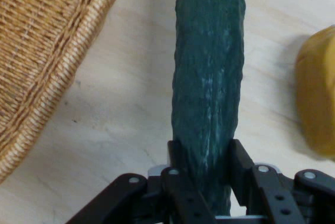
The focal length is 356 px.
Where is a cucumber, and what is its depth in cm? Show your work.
Location: (209, 91)
Opposite edges: (173, 94), (239, 97)
Size in pixels = sqrt((239 - 173)^2 + (97 - 94)^2) = 66 px
True size: about 3.5 cm
Depth = focal length * true size / size in pixels = 356 * 3.5 / 66 = 18.9 cm
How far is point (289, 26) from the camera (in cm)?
27.7
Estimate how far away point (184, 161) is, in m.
0.166
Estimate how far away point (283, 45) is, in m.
0.277
